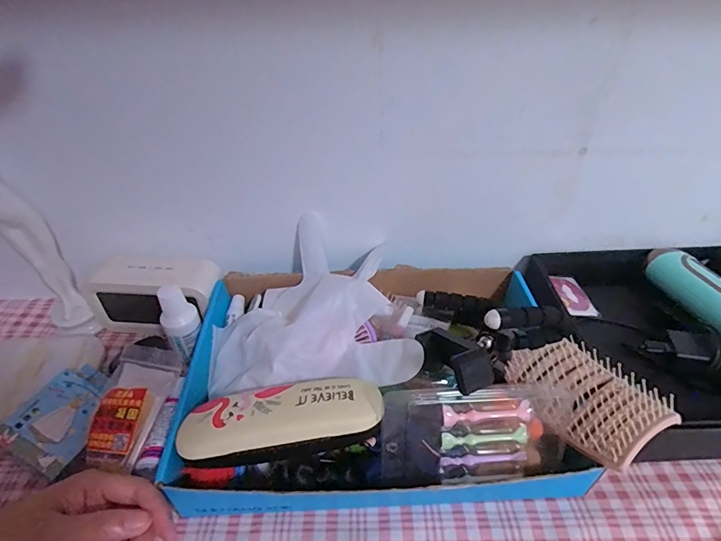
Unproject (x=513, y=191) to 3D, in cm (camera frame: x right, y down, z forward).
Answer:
(16.0, -8.3, 44.5)

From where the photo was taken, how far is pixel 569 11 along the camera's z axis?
1.110 feet

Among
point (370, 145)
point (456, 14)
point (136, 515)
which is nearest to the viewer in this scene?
point (136, 515)

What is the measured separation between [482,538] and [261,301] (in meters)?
0.29

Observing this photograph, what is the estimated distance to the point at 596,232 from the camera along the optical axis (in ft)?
1.57

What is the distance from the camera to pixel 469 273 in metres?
0.47

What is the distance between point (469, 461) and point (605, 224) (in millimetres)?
316

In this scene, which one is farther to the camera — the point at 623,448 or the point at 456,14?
the point at 456,14

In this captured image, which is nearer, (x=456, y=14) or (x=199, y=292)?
(x=456, y=14)

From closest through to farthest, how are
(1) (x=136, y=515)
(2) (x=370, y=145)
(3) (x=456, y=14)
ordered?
(1) (x=136, y=515) < (3) (x=456, y=14) < (2) (x=370, y=145)

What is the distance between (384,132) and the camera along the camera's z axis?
39.6cm

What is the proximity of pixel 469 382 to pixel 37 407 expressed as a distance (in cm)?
35.7

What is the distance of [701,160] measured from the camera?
1.402 ft

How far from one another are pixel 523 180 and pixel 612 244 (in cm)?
14.9

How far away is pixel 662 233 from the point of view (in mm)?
481

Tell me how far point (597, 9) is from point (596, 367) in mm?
287

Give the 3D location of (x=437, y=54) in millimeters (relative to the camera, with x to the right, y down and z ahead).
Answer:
(65, -182, 358)

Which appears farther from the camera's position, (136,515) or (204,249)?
(204,249)

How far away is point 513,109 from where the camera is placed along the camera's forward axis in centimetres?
38.7

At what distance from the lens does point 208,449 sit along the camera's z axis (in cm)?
30.2

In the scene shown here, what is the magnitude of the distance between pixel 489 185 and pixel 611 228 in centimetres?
15.7

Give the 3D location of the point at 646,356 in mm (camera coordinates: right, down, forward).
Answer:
(264, 79, 391)

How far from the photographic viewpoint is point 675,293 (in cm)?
42.9
